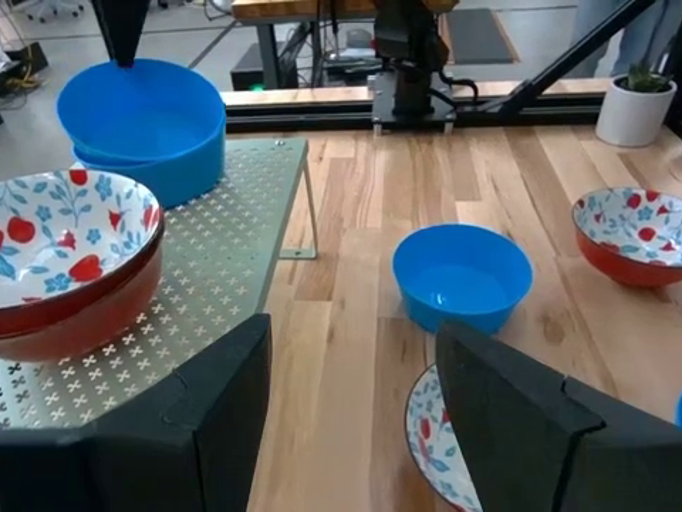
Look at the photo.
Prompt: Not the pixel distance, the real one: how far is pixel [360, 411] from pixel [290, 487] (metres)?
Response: 0.077 metres

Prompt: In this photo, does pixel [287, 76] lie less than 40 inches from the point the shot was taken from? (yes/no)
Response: No

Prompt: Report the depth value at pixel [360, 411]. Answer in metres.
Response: 0.362 metres

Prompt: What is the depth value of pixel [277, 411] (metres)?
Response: 0.365 metres

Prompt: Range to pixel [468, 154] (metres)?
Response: 0.664 metres

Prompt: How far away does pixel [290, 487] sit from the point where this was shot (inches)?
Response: 12.6 inches

